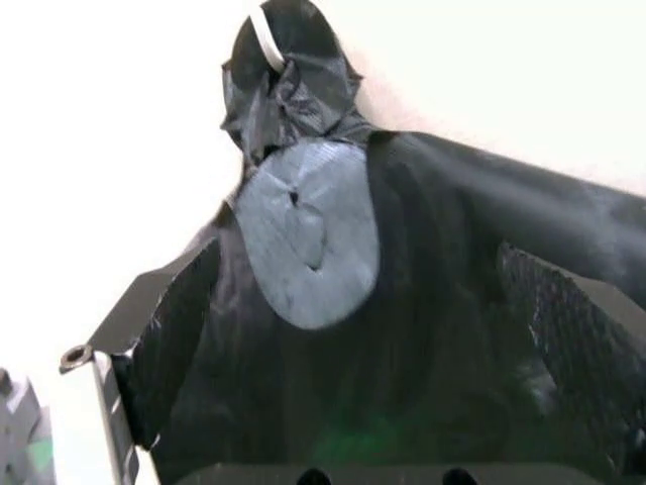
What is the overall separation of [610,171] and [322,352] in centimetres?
14.9

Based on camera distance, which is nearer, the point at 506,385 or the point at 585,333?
the point at 585,333

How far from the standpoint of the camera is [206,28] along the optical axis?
21.9cm

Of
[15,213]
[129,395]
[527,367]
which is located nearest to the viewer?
[129,395]

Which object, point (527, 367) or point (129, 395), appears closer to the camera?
point (129, 395)

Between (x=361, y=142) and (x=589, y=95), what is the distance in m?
0.108

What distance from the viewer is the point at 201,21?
0.220 metres

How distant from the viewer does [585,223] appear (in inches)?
5.10

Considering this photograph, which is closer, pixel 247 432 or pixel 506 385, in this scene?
pixel 506 385

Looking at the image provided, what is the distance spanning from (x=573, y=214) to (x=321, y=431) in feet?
0.444

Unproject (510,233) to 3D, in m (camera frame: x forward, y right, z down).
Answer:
(0.136, 0.079, -0.003)

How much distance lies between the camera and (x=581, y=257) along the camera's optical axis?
0.129m

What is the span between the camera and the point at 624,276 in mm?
125

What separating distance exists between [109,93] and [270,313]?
212 millimetres

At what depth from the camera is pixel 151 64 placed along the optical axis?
24.3cm

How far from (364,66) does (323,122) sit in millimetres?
52

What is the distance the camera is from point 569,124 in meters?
0.154

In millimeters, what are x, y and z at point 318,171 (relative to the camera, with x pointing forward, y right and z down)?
(145, -1, -24)

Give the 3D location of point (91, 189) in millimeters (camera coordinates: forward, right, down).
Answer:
(299, -209, -37)

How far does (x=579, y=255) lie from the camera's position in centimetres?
12.9

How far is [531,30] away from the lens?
0.153 metres

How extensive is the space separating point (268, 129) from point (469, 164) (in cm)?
9.2

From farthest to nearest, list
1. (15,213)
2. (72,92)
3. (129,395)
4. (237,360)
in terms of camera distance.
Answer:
(15,213) > (72,92) > (237,360) > (129,395)
